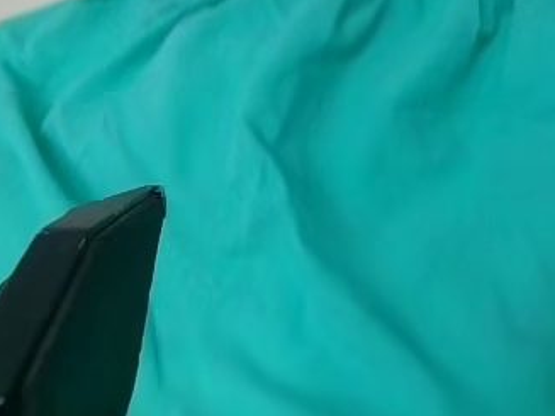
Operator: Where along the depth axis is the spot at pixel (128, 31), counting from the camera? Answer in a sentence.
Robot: The distance between the lens and the spot at pixel (128, 31) is 13.3in.
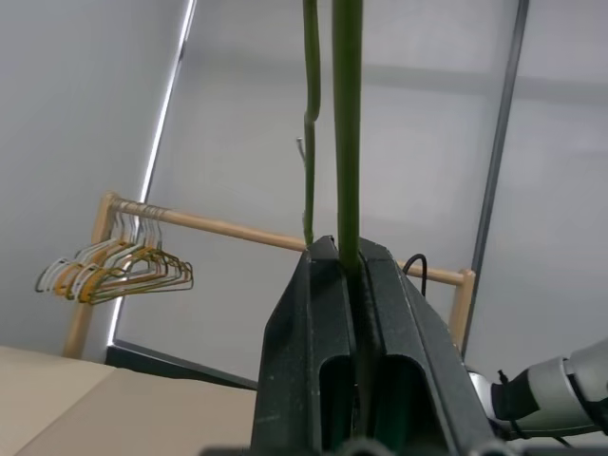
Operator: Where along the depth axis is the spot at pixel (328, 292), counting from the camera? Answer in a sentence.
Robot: The distance between the lens and the spot at pixel (328, 292) is 2.7in.
